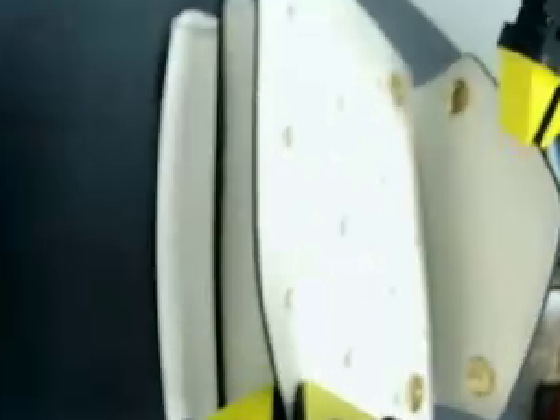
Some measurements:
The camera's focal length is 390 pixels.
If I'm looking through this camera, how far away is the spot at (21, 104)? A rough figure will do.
The distance between the camera and the spot at (21, 104) comes out to 11 centimeters.
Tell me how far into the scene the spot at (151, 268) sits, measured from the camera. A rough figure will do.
Seen from the camera, the spot at (151, 268) lies at a depth of 14 centimeters.
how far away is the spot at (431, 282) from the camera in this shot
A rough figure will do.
Measured from the camera, the spot at (431, 282) is 20 centimeters away.
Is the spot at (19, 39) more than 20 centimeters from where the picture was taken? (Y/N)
N.
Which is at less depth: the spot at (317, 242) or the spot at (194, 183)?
Comparing how far the spot at (317, 242) and the spot at (194, 183) are from the camera, the nearer is the spot at (317, 242).
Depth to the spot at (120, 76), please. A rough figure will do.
The distance from the camera to the spot at (120, 76) is 14 centimeters.
